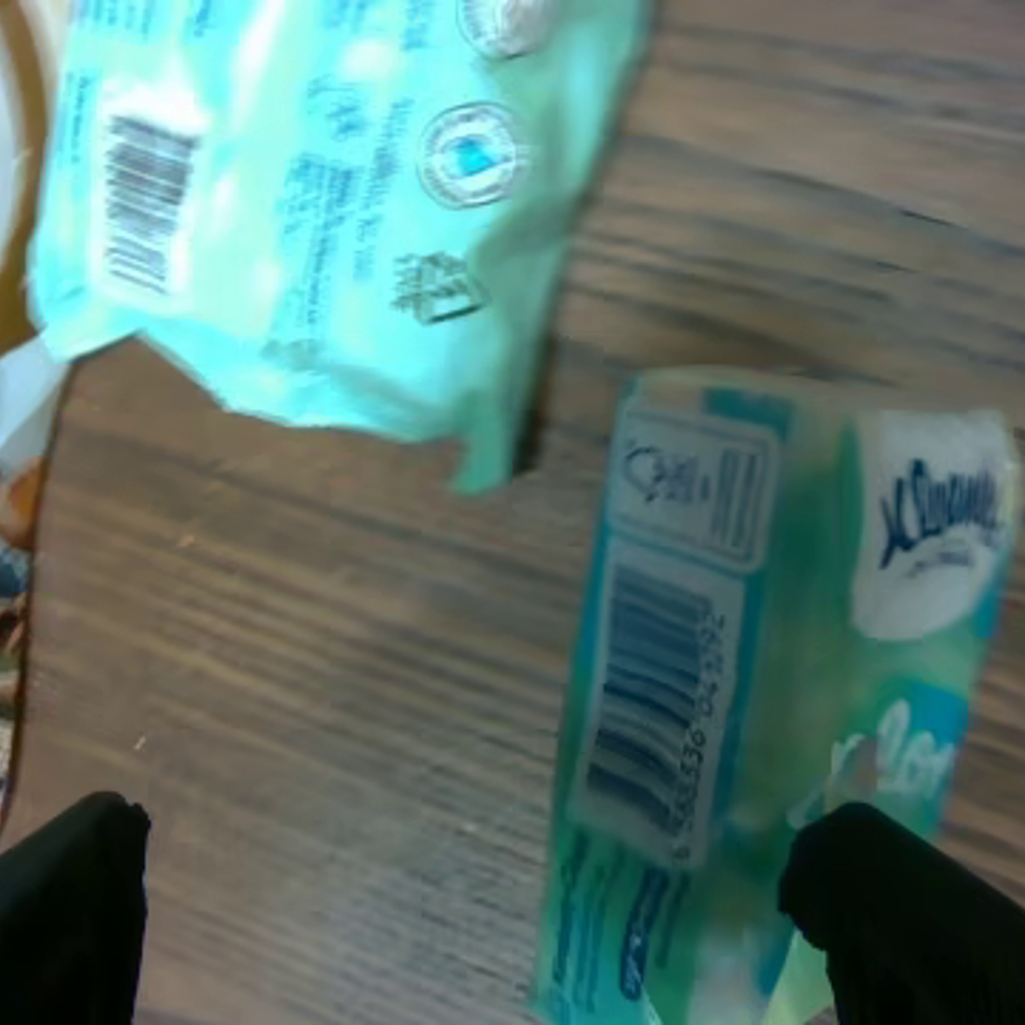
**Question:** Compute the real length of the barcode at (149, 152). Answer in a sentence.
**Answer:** At its longest, the barcode at (149, 152) measures roughly 0.8 in.

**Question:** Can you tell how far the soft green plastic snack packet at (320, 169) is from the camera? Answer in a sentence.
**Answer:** The estimated depth of the soft green plastic snack packet at (320, 169) from the camera is 4.6 in.

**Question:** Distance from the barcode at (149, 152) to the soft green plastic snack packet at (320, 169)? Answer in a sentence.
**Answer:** Measured point to point, the soft green plastic snack packet at (320, 169) and the barcode at (149, 152) are 1.0 in apart.

